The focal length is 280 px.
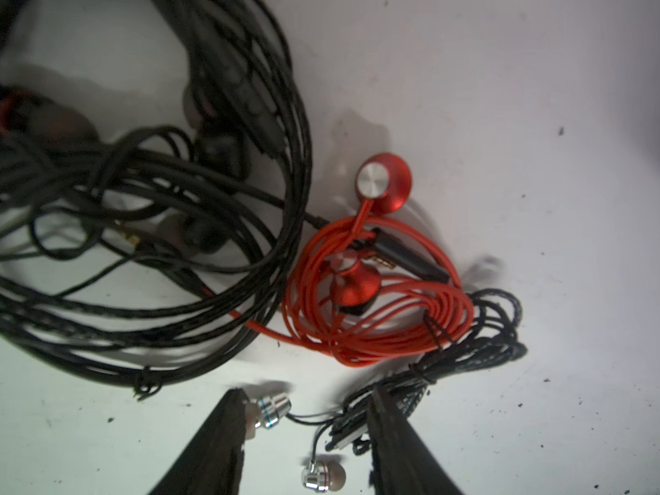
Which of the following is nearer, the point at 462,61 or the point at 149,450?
the point at 462,61

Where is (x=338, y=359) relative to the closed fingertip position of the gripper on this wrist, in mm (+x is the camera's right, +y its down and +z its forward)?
(11, -10, 8)

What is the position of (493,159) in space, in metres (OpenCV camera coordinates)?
(0.051, -0.026, 0.092)

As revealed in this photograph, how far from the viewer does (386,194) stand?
0.253 ft

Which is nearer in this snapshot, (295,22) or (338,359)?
(295,22)

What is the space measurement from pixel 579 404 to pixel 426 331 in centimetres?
14.9

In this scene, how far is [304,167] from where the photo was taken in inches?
2.76

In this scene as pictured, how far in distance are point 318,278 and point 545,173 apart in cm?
8.3

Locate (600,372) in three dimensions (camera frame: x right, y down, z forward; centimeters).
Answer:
(15.2, 6.6, 17.0)

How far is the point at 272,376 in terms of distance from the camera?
115 mm

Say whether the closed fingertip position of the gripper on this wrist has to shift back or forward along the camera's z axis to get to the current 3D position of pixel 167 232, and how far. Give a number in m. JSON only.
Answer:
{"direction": "back", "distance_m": 0.027}

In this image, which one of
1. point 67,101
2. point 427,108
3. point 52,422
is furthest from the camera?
point 52,422

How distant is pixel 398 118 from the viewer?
7.9cm

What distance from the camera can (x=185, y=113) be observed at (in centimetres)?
6.1

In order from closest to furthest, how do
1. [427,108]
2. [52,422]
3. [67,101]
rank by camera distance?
1. [67,101]
2. [427,108]
3. [52,422]

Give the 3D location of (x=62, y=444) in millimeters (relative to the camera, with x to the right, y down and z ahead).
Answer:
(-110, 76, 106)

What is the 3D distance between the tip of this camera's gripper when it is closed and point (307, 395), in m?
0.032

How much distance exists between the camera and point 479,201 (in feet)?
0.320

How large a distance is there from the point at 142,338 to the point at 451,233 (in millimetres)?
104

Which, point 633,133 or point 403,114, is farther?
point 633,133

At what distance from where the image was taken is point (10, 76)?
54mm

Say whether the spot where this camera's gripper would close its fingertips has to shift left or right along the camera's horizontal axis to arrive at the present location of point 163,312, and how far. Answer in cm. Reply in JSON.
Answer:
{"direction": "left", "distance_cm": 4.1}

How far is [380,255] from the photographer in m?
0.084

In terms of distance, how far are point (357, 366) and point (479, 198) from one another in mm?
72

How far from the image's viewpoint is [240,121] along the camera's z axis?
2.43 inches

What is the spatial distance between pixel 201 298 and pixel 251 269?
2.3cm

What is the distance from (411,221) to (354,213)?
20mm
